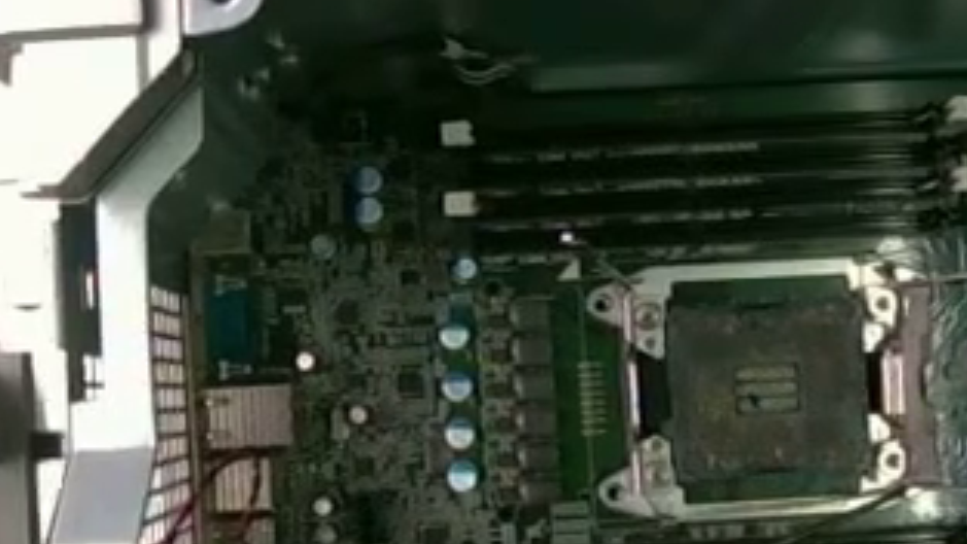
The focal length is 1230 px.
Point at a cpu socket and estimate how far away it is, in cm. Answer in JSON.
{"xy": [773, 372], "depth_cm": 36.3}
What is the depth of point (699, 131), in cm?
36.4
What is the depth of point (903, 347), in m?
0.36
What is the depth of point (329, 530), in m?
0.35
